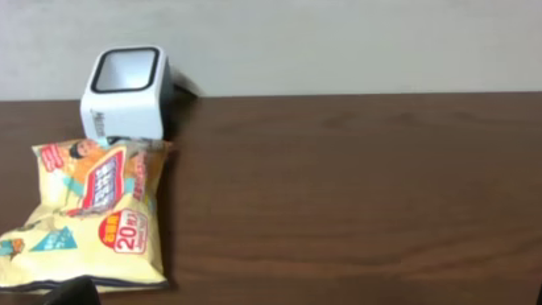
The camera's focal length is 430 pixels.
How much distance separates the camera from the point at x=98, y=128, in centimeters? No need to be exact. Roughly 50 centimeters.
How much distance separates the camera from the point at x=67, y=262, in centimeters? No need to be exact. Roughly 30 centimeters.
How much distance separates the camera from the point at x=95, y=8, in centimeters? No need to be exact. Roughly 59 centimeters.
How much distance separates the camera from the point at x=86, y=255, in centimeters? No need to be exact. Roughly 30 centimeters.
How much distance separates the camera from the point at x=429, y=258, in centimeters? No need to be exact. Roughly 32 centimeters.
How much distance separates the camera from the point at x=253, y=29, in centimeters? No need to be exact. Roughly 58 centimeters.
